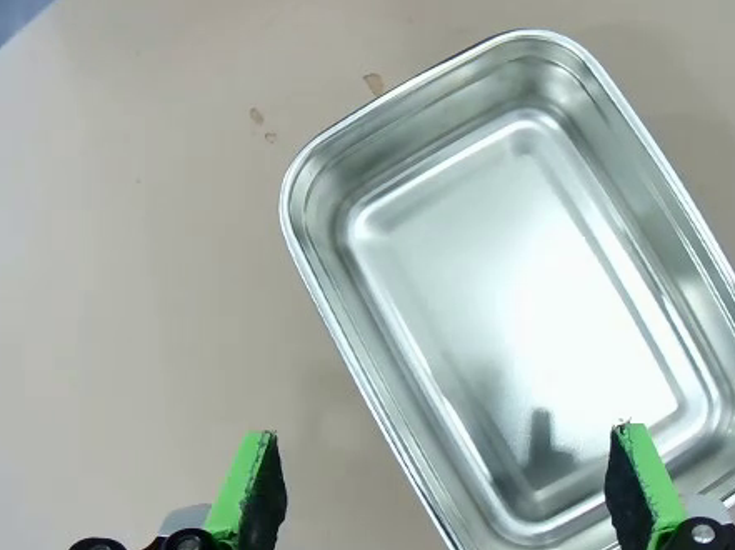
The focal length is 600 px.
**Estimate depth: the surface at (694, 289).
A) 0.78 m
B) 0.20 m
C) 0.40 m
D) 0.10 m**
B

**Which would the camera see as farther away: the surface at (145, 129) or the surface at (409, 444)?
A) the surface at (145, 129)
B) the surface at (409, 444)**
A

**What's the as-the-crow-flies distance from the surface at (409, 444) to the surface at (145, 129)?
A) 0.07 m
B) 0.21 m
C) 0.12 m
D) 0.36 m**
B

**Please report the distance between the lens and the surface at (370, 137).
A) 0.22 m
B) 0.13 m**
A

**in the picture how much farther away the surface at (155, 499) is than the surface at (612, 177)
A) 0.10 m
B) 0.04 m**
B

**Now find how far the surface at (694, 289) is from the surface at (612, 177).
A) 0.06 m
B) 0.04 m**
A

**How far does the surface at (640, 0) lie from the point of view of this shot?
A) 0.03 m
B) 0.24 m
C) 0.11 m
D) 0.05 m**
B

